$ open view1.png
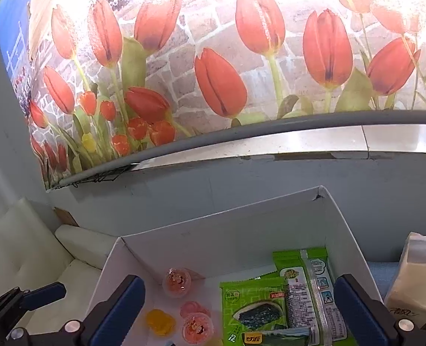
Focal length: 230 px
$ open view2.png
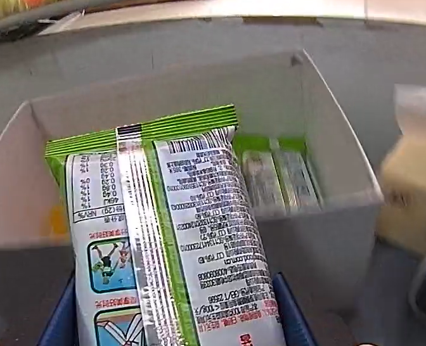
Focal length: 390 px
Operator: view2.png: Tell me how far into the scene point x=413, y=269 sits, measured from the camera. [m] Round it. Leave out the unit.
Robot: 0.29
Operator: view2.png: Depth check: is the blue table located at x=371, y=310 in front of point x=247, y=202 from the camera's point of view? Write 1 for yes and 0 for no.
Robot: 0
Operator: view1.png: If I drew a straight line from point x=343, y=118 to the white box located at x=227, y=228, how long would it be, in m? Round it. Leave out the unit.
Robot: 0.21
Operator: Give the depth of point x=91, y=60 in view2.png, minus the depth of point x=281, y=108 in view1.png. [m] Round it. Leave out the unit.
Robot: 0.27
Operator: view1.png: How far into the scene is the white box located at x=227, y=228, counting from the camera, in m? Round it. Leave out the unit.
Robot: 0.28
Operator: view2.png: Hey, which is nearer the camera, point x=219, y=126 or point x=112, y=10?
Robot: point x=219, y=126
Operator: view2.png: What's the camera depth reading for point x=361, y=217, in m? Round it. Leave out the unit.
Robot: 0.21
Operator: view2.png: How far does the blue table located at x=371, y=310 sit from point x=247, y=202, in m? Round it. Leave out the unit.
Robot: 0.20
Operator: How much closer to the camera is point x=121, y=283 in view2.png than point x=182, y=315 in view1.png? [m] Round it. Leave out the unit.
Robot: 0.16
